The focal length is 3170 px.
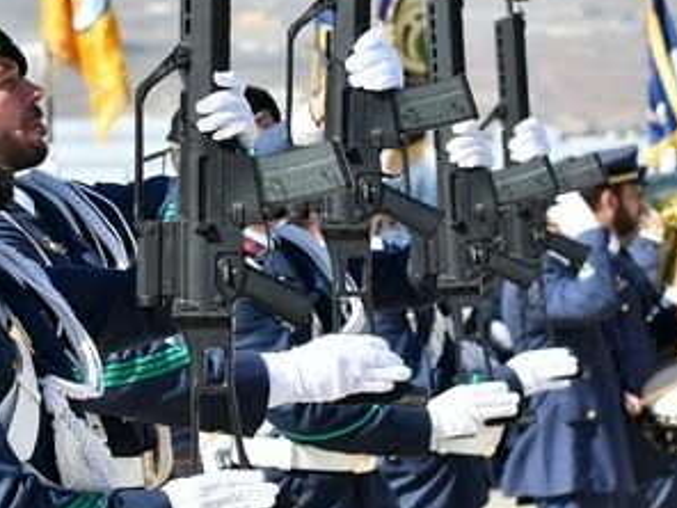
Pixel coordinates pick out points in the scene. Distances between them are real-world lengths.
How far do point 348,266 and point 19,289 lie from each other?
226 centimetres

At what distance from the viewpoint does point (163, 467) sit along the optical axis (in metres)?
5.58

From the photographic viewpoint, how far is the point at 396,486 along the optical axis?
8.62 metres

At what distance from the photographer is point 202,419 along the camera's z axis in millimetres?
5326

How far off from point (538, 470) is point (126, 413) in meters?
4.42

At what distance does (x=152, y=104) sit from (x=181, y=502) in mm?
63416

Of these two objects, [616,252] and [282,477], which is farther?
[616,252]

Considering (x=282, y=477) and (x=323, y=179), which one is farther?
(x=282, y=477)

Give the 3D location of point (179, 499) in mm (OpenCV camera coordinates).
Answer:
(-239, 369, 4769)

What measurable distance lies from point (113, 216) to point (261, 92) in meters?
1.77

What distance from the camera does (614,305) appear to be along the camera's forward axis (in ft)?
30.8

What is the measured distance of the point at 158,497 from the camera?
4.79 m

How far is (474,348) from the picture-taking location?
27.3 ft

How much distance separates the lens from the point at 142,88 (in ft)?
17.4

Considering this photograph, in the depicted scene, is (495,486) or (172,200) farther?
(495,486)

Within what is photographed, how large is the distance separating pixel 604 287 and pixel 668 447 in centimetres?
121

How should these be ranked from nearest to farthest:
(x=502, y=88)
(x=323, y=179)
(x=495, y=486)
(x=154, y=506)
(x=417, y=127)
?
(x=154, y=506) < (x=323, y=179) < (x=417, y=127) < (x=502, y=88) < (x=495, y=486)

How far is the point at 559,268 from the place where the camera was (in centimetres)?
950

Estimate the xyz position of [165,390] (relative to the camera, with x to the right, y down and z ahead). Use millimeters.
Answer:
(-291, 229, 5342)

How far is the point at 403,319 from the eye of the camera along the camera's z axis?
27.2 ft

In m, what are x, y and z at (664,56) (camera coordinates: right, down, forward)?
(2.01, -1.22, 19.64)

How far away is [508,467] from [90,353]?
4732mm

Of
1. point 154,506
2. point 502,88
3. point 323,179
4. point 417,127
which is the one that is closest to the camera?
point 154,506
